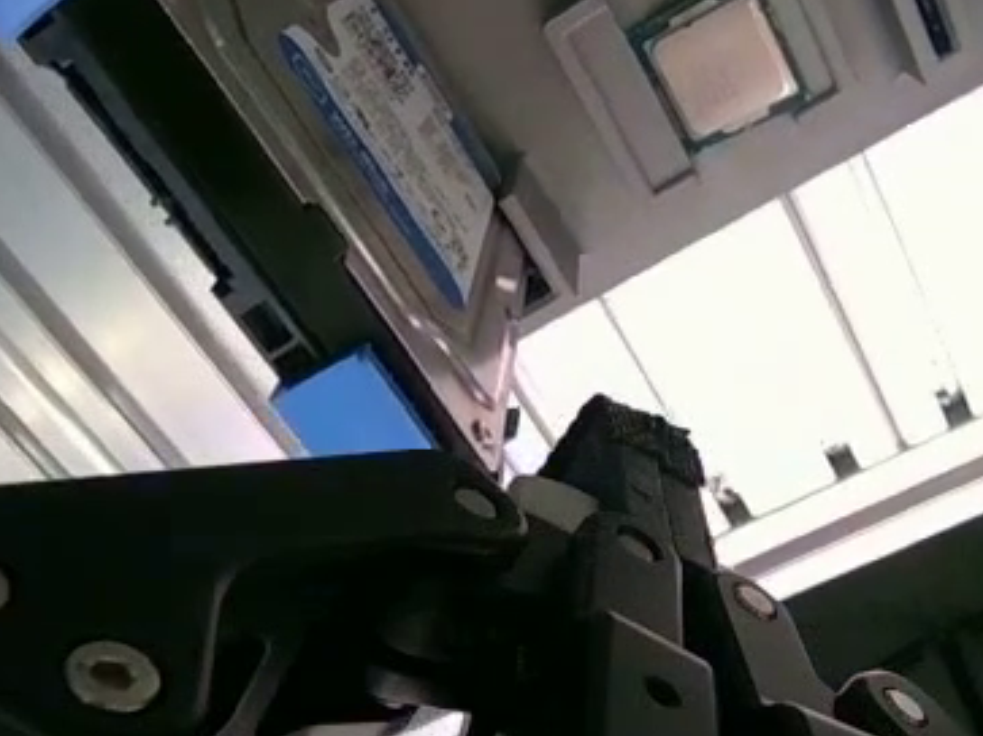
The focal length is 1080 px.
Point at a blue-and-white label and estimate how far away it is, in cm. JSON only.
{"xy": [372, 90], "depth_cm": 22.3}
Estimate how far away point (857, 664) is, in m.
1.416
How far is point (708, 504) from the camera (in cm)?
37.7
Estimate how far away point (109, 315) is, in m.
0.344
